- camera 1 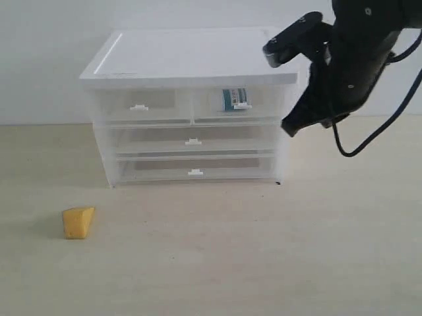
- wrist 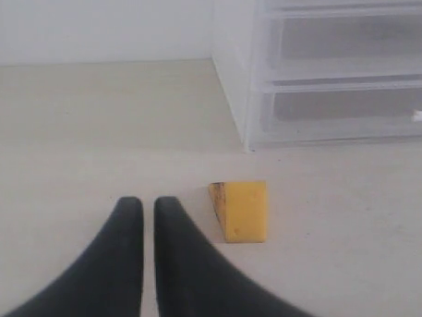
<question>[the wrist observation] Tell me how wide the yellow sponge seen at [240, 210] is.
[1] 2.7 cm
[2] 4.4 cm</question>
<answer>[2] 4.4 cm</answer>
